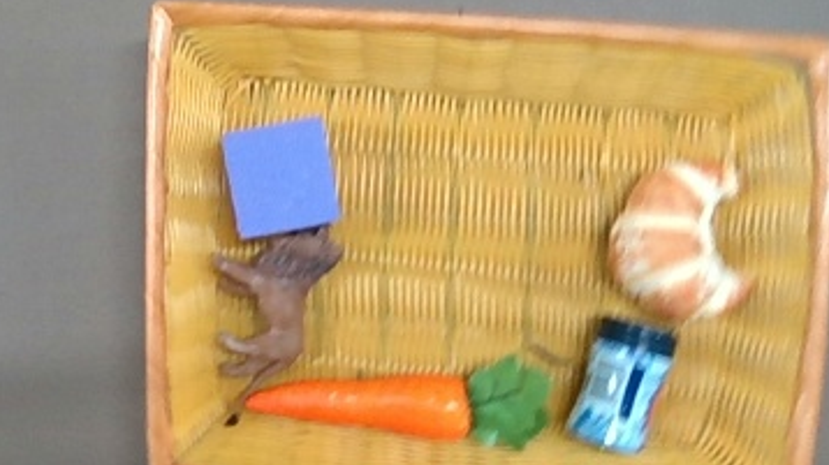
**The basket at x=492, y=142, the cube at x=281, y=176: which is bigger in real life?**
basket

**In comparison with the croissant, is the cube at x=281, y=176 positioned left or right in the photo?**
left

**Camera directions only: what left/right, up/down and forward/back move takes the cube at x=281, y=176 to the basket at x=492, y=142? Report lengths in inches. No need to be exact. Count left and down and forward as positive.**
[-5, -1, 2]

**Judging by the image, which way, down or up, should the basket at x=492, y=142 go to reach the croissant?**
down

